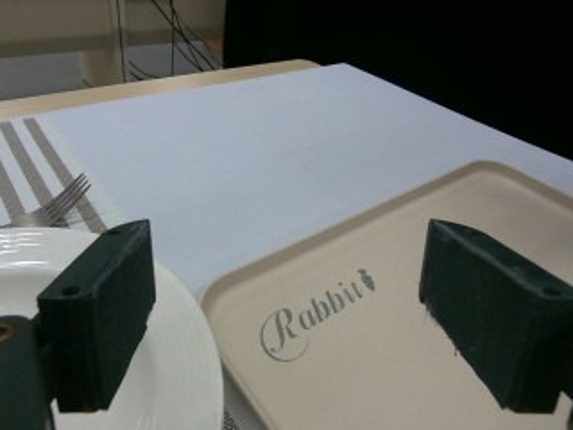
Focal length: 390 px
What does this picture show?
It shows a robot gripper's view of a table set with a white plate, a fork and a beige tray.

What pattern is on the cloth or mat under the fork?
Grey-brown stripes on white

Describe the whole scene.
A table covered with a pale sheet holds a beige tray with writing on it, a white plate, and a fork on a striped mat. Two dark gripper fingers reach in from the left and right sides. Behind the table there is a black area on the right and some dark cables on the left.

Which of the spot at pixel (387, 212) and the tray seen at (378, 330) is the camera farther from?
the spot at pixel (387, 212)

